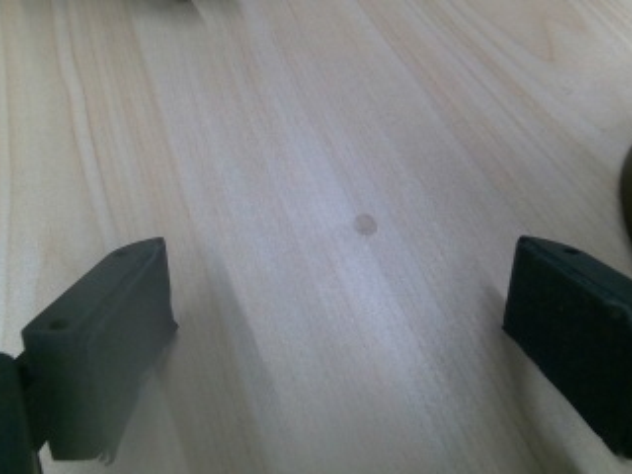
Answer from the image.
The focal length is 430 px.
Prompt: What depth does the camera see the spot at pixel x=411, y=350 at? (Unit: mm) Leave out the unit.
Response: 98

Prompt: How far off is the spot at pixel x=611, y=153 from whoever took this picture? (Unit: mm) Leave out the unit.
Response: 128

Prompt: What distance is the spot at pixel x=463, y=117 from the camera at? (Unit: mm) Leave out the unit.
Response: 134

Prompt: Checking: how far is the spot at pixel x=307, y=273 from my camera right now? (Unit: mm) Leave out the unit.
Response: 107

